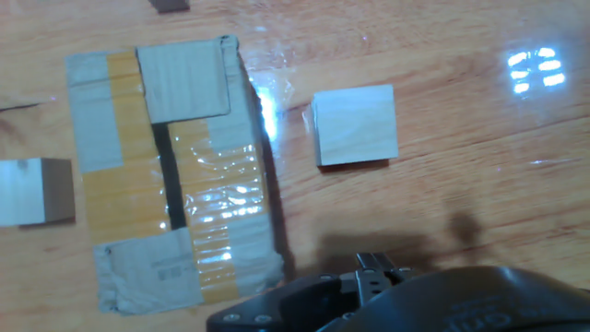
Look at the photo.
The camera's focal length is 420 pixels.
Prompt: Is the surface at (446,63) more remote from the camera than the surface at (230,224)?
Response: yes

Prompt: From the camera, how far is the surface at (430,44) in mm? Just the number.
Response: 383

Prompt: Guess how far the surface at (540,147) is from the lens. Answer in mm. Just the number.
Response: 386

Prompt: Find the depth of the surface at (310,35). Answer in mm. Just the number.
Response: 379

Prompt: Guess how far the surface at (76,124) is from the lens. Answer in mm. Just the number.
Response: 259

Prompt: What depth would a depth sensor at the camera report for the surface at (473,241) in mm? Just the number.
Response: 383

